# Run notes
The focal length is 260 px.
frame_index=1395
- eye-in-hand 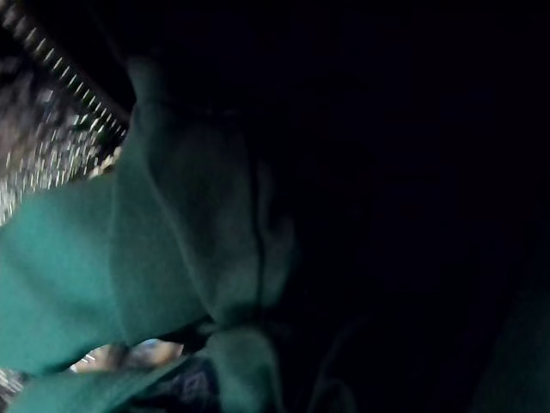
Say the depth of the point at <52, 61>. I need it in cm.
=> approx. 11.2 cm
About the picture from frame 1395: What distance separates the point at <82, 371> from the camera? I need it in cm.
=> approx. 7.3 cm
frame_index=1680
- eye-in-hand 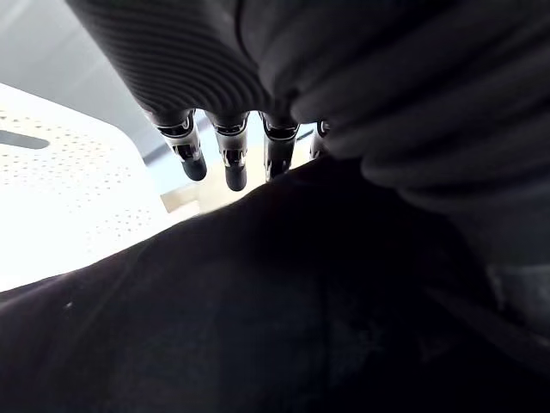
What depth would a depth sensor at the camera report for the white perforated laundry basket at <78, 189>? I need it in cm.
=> approx. 30.5 cm
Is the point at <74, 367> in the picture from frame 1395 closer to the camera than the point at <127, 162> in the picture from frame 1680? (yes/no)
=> yes
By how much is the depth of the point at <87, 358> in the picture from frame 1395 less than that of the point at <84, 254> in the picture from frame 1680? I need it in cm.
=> 22.7 cm
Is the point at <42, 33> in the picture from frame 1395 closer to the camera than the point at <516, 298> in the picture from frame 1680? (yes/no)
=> no
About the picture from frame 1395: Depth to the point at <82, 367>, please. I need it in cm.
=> approx. 7.4 cm
